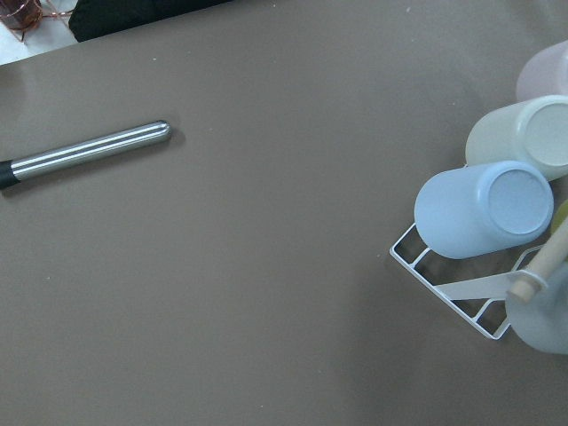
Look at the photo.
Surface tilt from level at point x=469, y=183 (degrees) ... 71
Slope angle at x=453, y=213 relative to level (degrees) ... 76
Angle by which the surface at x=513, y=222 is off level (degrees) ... 11
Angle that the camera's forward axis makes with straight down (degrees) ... 14
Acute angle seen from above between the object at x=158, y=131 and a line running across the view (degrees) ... 15
